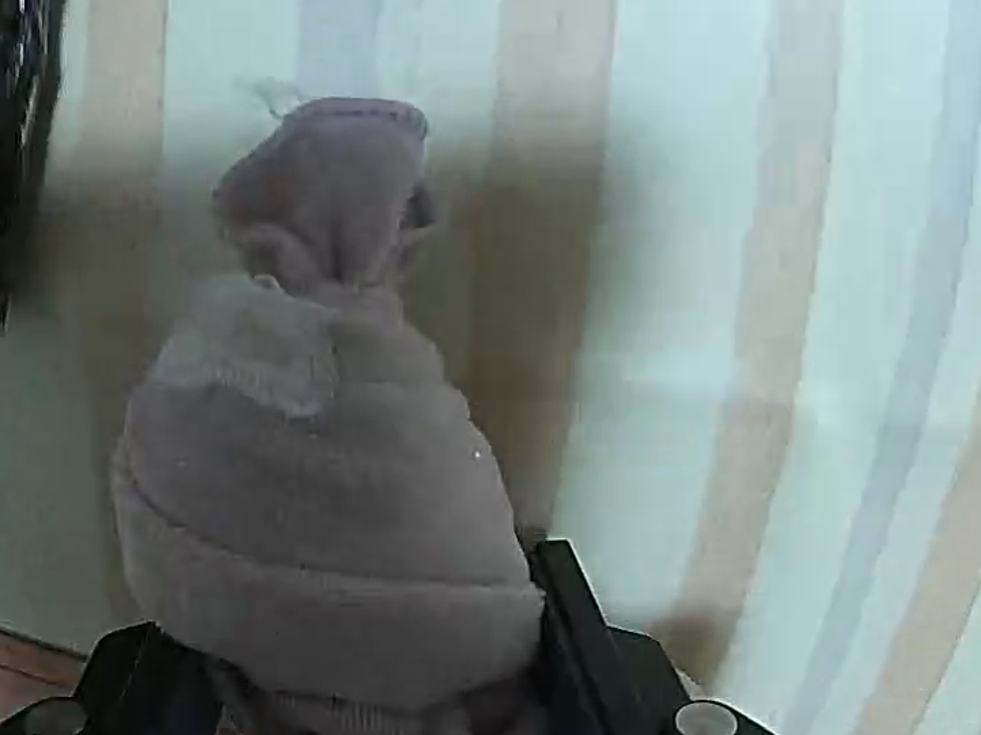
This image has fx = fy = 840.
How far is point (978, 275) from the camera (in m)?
0.095
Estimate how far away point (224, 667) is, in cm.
9.1
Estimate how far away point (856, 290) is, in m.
0.099
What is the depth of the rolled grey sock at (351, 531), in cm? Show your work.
Actual size ~ 4.5 cm
Edges: (127, 586), (508, 493)
Size in pixels = sqrt((508 - 127)**2 + (586 - 493)**2) = 392 px
Depth = focal length * actual size / size in pixels = 840 * 4.5 / 392 = 9.6 cm
